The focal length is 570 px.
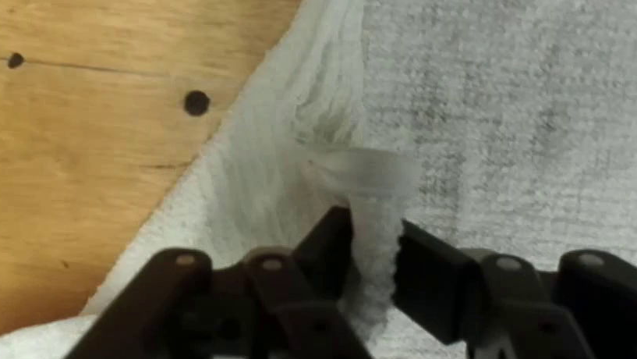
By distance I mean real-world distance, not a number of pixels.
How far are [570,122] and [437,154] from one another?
0.149 feet

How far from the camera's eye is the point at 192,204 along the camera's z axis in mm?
203

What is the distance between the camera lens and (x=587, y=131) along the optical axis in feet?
0.681

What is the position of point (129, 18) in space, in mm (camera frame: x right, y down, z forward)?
(-68, -58, 198)

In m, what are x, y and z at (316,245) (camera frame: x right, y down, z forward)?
(-0.001, 0.016, 0.139)

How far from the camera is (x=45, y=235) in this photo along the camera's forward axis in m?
0.216

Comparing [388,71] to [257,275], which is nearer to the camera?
[257,275]

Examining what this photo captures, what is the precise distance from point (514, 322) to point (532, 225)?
12.0cm

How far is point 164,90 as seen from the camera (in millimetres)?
204

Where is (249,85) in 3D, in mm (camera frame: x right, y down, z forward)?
(-24, -33, 198)

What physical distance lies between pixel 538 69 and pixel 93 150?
16.2 cm

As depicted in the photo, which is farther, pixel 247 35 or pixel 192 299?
pixel 247 35

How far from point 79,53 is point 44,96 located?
2.2cm

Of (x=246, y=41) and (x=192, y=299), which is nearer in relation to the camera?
(x=192, y=299)

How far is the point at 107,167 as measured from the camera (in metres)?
0.210

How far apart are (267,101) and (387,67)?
0.043m

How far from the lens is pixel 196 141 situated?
208 millimetres

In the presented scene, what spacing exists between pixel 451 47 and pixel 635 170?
0.077 metres

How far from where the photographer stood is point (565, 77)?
8.01 inches

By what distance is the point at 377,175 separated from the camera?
0.157m

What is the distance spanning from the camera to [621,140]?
0.209 m
